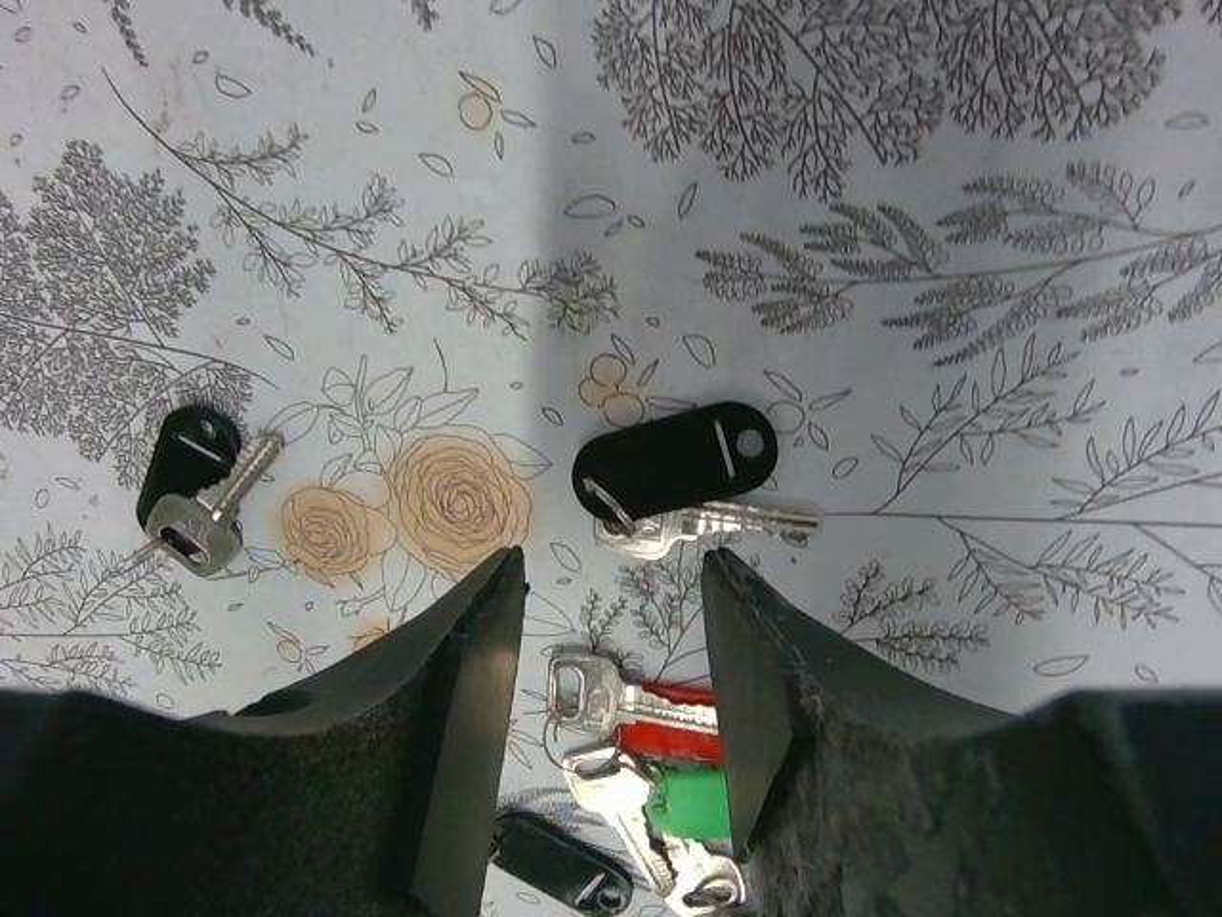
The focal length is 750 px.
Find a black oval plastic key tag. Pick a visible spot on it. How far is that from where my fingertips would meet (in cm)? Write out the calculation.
Where the fingertips would meet: at (614, 560), depth ≈ 14.9 cm
Black oval plastic key tag: at (697, 457), depth ≈ 17.2 cm
Forward = object depth − fingertip depth = 17.2 − 14.9 = 2.3 cm
Right of the fingertips ≈ 1.9 cm
Down from the fingertips ≈ -2.1 cm
Distance = √(forward² + right² + down²) = √(2.3² + 1.9² + (-2.1)²) = 3.6 cm
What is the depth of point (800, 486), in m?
0.172
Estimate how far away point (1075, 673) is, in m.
0.173
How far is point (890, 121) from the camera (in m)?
0.144
